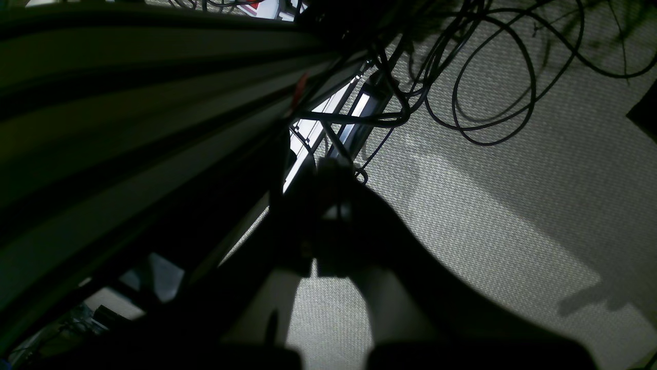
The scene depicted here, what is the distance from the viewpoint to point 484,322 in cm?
5.1

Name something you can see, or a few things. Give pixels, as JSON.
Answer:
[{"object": "carpet floor", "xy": [486, 215]}]
